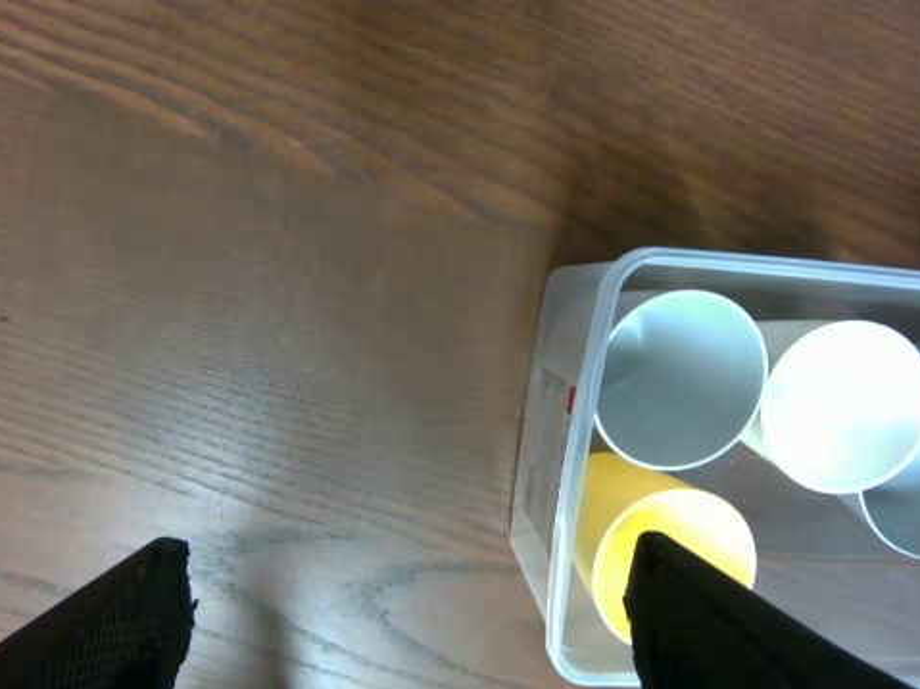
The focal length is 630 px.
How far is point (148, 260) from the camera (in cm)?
30.9
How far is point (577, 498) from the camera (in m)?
0.252
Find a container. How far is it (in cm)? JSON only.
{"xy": [911, 613], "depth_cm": 40.1}
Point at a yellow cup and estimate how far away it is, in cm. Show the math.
Position in the image: (636, 501)
Opposite edges: (576, 563), (719, 498)
Apparent size = √((719 − 576)² + (563 − 498)²) = 157 px
Actual size ≈ 6.9 cm
Distance from the camera = focal length × actual size / apparent size = 630 × 6.9 / 157 = 27.7 cm
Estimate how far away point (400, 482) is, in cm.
34.5
